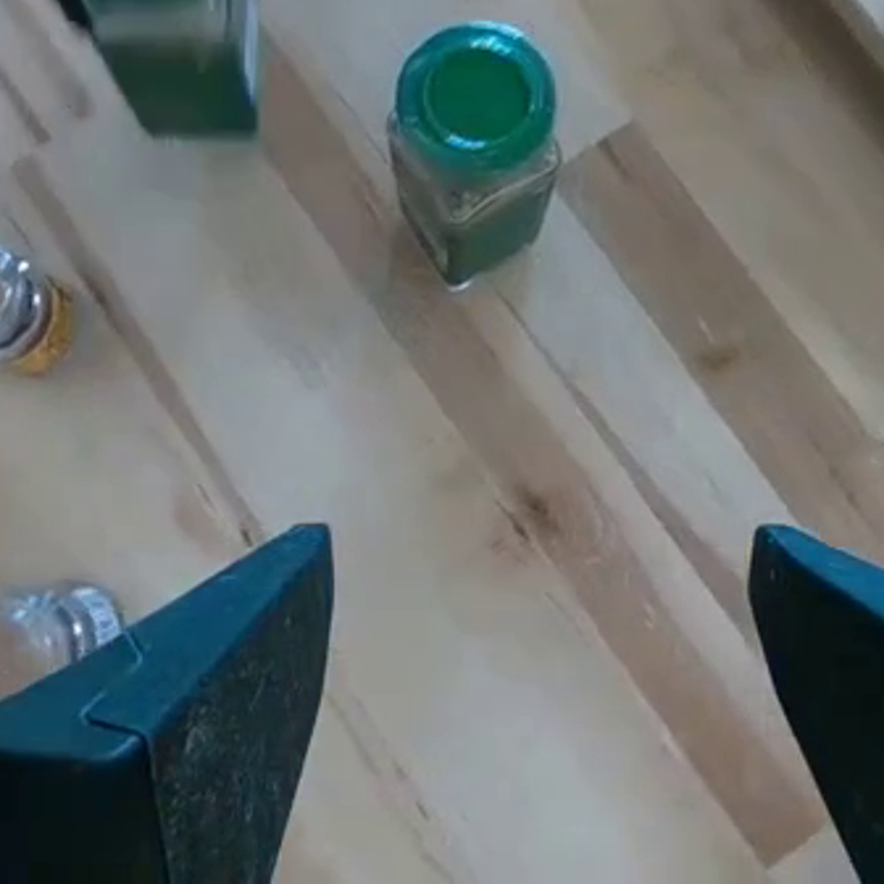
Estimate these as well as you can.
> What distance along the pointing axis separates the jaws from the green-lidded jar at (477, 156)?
Around 5.7 in to go.
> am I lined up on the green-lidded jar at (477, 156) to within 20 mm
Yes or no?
no
